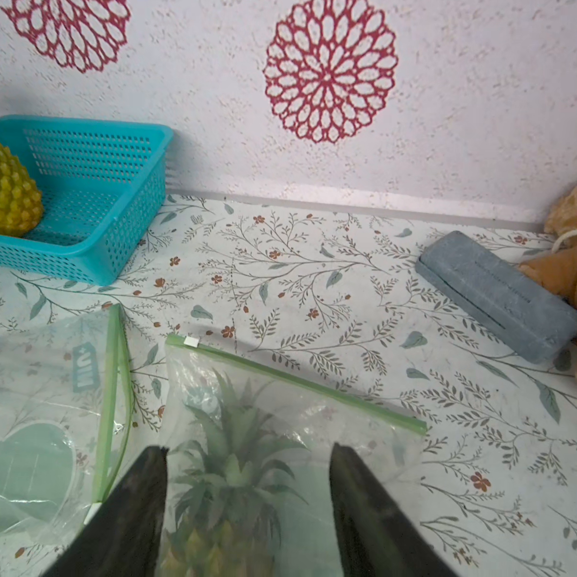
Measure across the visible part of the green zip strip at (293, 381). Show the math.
Real size: about 27.3 cm
Edges: (166, 337), (427, 429)
Size in the image = sqrt((427 - 166)^2 + (429 - 337)^2) = 277 px
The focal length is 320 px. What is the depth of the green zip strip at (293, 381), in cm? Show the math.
Depth = focal length * real size / size in the image = 320 * 27.3 / 277 = 31.5 cm
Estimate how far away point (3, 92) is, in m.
0.56
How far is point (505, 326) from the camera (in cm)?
35.5
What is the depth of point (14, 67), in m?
0.52
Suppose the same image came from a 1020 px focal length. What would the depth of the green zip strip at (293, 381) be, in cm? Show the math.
Depth = focal length * real size / size in the image = 1020 * 27.3 / 277 = 100.5 cm
